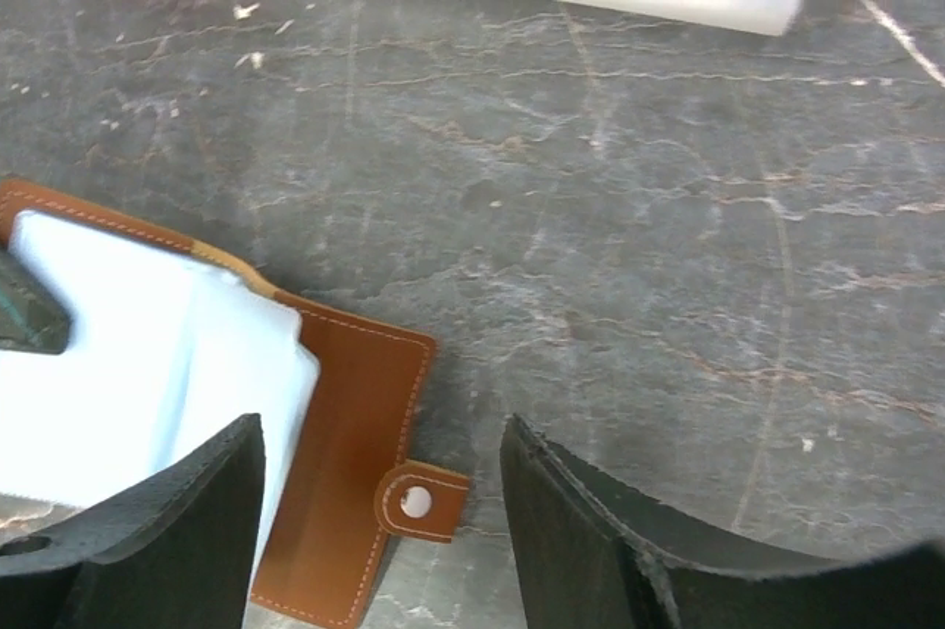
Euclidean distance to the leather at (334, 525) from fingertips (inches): 2.3
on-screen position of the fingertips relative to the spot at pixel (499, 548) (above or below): above
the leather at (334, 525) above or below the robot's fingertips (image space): below
